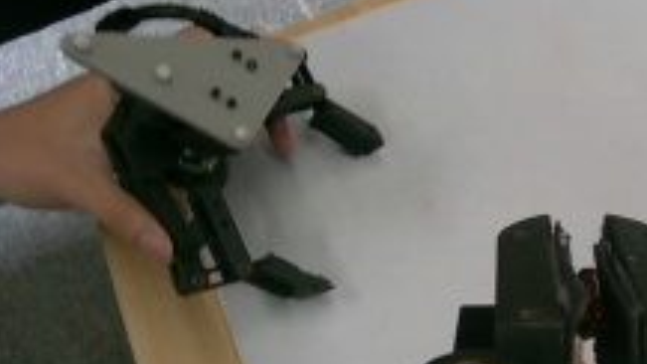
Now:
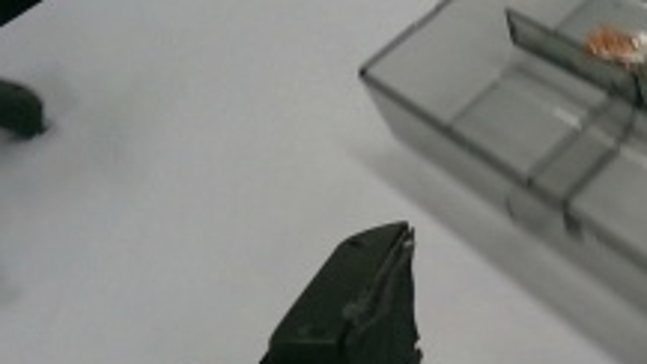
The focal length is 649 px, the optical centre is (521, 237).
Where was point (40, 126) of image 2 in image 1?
[367, 152]
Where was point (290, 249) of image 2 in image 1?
hidden
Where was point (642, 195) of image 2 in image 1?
out of view
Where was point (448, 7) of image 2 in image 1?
out of view
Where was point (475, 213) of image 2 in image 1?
out of view
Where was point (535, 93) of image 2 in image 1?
out of view
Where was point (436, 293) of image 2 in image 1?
out of view
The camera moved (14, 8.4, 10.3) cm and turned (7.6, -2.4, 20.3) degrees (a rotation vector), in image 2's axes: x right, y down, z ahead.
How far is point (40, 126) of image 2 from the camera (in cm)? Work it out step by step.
Same point in image 1: (367, 152)
Lens distortion: small
Corrected for the turn = (367, 152) rotated by (-7.6, 2.4, -20.3) degrees = (391, 290)
Parallax in x = 391 - 40 = 351 px
Pixels from centre = 391 - 521 = -130 px
Depth = (focal length × move right - pixels from centre × move ahead) / parallax = (649 × 14 - (-130) × 10.3) / 351 = (9086 - (-1339)) / 351 = 10425 / 351 = 29.7 cm
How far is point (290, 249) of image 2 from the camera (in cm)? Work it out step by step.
Same point in image 1: hidden, so can't triangulate
Depth by eye ≈ 23.1 cm
